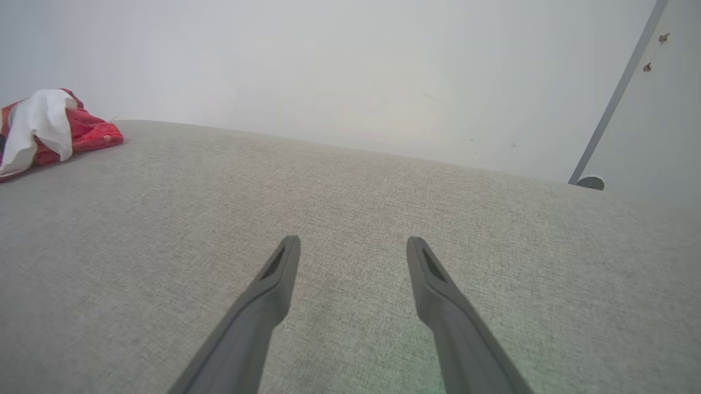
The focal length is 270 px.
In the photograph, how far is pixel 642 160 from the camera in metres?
0.433

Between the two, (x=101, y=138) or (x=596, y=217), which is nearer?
(x=596, y=217)

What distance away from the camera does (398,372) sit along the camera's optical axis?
12.1cm

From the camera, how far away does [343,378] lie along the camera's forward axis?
0.120 meters

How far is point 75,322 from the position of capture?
142 mm

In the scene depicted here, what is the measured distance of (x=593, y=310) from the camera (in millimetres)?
144

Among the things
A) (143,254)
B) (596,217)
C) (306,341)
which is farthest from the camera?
(596,217)

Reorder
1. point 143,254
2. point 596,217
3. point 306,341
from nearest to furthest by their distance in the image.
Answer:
point 306,341
point 143,254
point 596,217

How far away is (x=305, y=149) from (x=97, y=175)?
216 mm

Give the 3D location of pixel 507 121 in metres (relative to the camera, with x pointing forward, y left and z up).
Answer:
(0.422, -0.245, 0.118)

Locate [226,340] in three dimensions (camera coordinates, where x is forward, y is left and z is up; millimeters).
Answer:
(65, 29, -34)

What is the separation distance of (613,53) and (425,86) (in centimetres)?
23.7

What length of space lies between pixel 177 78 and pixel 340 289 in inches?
27.93

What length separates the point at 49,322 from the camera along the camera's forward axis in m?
0.142

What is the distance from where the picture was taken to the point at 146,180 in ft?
0.849

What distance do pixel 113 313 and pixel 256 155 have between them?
0.197 m

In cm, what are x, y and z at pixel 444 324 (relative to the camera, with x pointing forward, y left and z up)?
(7.5, -2.6, -3.5)

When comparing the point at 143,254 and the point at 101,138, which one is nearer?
the point at 143,254

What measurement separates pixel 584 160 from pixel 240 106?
66.8cm

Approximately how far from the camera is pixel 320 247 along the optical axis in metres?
0.180

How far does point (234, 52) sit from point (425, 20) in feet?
1.216

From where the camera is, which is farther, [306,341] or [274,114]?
[274,114]

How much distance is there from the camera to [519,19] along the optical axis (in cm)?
34.4
